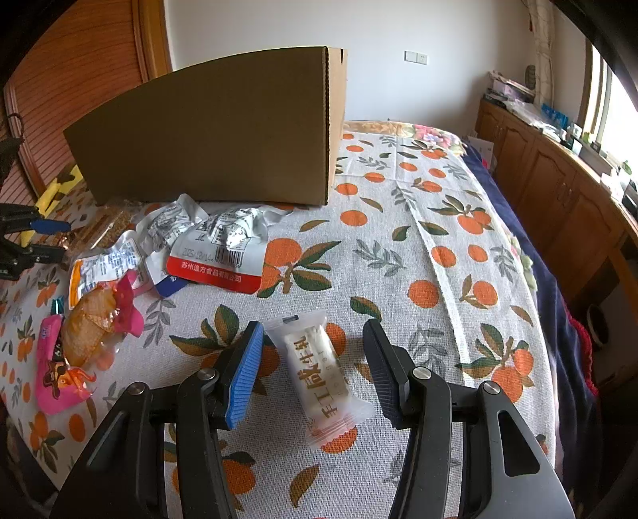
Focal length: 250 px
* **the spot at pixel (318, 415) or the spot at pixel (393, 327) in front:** the spot at pixel (318, 415)
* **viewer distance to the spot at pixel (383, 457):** 8.2 centimetres
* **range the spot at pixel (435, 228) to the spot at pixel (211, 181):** 18.8 centimetres
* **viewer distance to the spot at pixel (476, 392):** 6.6 centimetres
